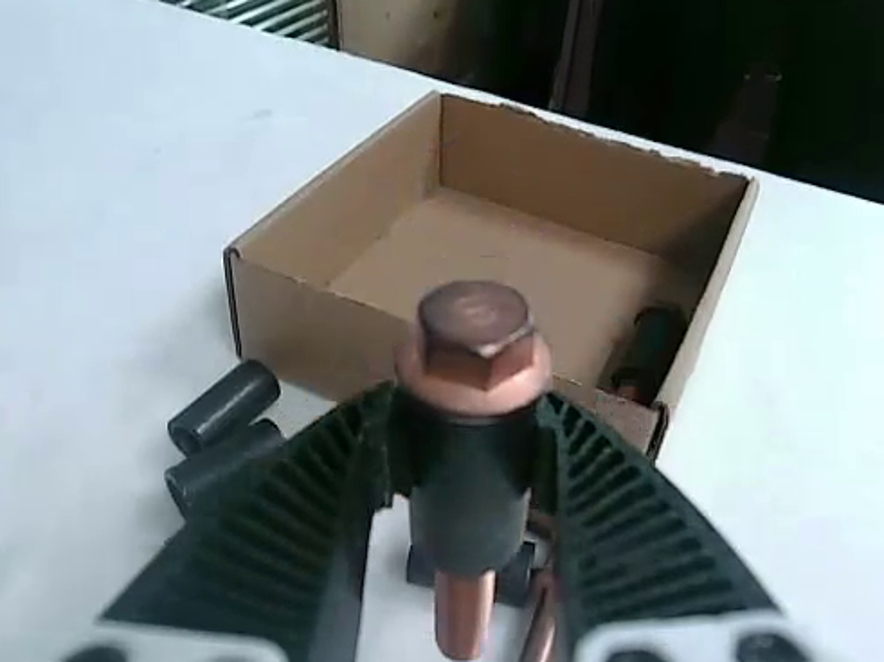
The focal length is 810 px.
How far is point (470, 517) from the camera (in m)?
0.128
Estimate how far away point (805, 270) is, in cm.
39.9
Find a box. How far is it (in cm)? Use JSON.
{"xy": [292, 304], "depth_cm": 26.6}
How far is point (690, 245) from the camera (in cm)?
36.5
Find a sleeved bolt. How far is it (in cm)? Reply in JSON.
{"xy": [474, 337], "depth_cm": 11.1}
